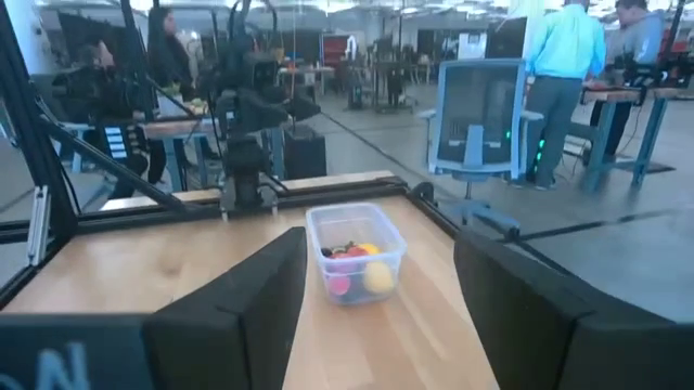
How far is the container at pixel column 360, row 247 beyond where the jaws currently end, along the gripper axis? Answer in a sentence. The along-axis distance from the fingertips to the container at pixel column 360, row 247 works out to 392 mm.
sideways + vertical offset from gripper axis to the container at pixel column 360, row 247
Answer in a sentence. The alignment correction needed for the container at pixel column 360, row 247 in gripper coordinates is 11 mm to the right and 221 mm down.
